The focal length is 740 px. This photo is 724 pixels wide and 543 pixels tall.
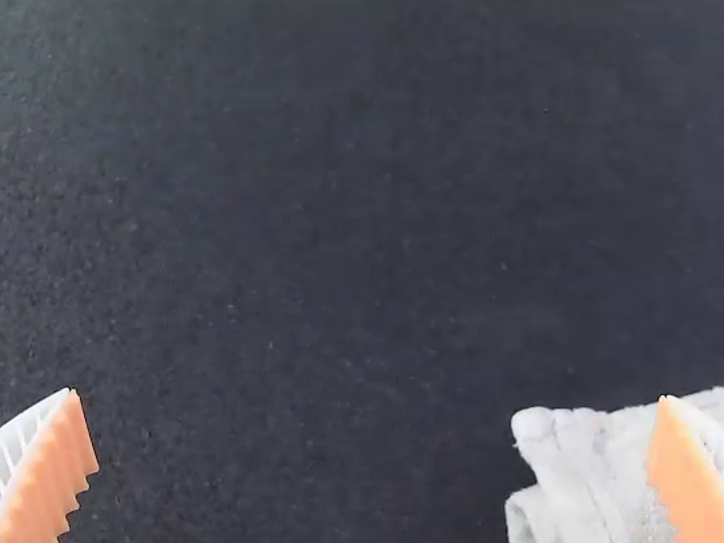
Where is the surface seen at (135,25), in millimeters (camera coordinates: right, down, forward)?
(-119, -129, 348)

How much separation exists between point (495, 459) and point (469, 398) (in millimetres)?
24

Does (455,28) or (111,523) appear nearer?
(111,523)

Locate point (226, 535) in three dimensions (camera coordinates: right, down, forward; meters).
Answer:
(-0.044, 0.084, 0.219)

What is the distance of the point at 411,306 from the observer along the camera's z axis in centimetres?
26.9

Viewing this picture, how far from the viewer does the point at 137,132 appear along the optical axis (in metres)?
0.31

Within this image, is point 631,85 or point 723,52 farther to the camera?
point 723,52

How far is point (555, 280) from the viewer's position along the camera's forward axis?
0.28 metres

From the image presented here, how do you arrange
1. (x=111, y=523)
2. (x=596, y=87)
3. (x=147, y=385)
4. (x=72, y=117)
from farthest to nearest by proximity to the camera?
(x=596, y=87), (x=72, y=117), (x=147, y=385), (x=111, y=523)

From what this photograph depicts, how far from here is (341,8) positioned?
36.1 cm

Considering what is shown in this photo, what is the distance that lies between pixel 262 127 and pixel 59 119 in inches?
3.91

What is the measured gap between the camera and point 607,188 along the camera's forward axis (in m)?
0.31

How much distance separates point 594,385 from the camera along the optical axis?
0.26 m

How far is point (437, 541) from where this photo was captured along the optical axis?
22.3 centimetres

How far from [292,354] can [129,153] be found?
0.391ft

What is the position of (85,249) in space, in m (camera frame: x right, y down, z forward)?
(-0.109, -0.009, 0.272)

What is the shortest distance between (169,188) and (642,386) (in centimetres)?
20.2

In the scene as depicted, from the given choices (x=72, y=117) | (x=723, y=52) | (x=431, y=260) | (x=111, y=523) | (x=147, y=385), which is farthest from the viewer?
(x=723, y=52)

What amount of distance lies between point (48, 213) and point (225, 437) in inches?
4.92

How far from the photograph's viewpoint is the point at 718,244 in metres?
0.30

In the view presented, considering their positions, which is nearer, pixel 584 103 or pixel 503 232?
pixel 503 232

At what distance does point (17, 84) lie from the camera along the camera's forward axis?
1.058 ft

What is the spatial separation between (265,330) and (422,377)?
58 mm
